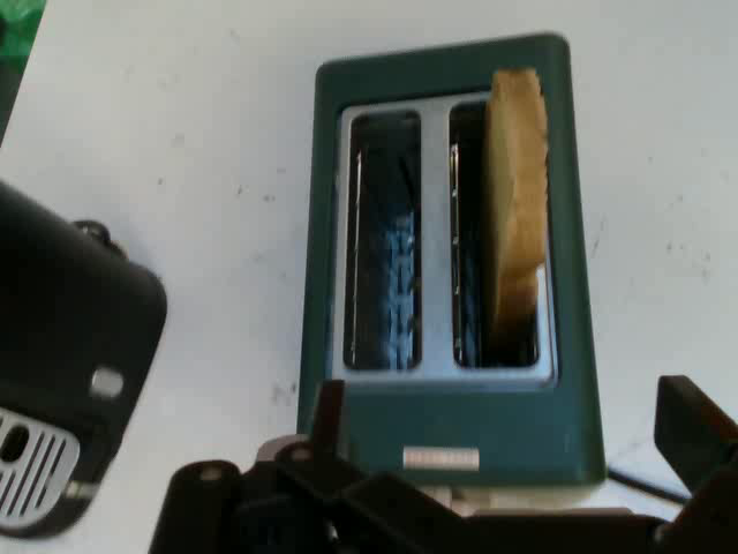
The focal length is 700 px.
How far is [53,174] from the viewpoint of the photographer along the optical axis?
1.875 ft

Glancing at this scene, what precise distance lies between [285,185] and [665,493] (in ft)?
1.06

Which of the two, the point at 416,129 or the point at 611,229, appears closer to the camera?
the point at 416,129

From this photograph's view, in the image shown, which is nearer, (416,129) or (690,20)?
(416,129)

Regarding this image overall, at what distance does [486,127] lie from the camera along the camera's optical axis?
1.078ft

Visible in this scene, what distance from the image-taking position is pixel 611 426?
41.4 cm

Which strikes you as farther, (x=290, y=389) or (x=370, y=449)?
(x=290, y=389)

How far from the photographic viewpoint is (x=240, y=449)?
0.46 m

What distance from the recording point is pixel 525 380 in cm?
28.2

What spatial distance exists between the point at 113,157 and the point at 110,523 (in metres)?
0.28

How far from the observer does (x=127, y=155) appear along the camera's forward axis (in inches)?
22.13

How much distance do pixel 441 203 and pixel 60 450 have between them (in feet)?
1.02

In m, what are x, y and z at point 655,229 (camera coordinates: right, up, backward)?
(0.182, 0.030, -0.447)

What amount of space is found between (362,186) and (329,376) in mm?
101

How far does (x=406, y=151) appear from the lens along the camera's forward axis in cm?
35.5

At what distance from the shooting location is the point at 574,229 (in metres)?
0.30

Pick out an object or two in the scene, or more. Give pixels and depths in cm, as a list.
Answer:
- toaster (450, 427): 28.2 cm
- bread (516, 196): 25.6 cm

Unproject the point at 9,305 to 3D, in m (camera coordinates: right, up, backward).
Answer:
(-0.188, -0.015, -0.367)
